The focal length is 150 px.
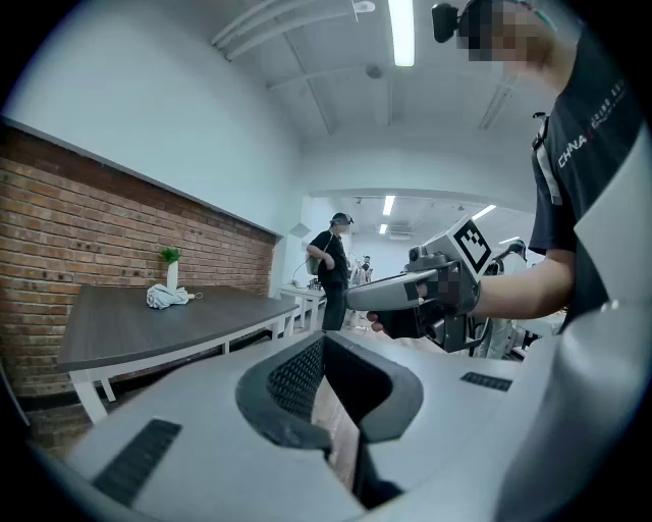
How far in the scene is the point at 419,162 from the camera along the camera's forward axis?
1628 mm

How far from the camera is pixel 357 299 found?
0.530 ft

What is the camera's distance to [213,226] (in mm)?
1172

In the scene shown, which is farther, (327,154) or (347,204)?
(347,204)

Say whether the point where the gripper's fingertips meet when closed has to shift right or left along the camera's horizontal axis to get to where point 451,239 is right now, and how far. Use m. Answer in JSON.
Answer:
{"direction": "right", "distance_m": 0.135}

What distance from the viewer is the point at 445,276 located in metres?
0.151

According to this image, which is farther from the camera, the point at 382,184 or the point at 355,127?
the point at 355,127

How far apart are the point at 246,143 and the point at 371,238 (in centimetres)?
524.0

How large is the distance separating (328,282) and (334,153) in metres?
1.878

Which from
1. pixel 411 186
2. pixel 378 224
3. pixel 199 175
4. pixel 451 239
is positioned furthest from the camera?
pixel 378 224

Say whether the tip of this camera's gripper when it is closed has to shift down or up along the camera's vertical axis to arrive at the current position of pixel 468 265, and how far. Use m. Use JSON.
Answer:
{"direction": "up", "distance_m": 0.045}

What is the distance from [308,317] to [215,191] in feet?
8.482

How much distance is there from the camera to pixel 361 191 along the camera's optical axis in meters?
1.923

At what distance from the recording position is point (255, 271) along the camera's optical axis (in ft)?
5.697

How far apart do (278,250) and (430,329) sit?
204.6 cm

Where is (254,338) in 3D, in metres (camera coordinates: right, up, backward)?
(-0.897, -1.026, -1.727)

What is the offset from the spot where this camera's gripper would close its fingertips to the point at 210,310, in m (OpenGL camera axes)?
(-0.601, -0.217, -0.559)

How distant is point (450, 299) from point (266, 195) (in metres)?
1.852

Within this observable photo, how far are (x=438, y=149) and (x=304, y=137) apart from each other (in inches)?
81.63

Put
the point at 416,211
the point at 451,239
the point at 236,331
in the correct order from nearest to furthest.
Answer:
the point at 451,239 < the point at 236,331 < the point at 416,211

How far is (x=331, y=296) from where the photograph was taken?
1665 mm

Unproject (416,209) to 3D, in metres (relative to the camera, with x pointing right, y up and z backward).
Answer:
(2.615, 1.404, -3.928)

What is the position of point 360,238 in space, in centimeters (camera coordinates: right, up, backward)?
(138.2, 80.0, -590.6)

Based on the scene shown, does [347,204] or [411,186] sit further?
[347,204]

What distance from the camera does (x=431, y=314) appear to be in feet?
0.550

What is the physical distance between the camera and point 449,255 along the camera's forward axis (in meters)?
0.152

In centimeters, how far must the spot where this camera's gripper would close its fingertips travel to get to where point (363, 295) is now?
6.2
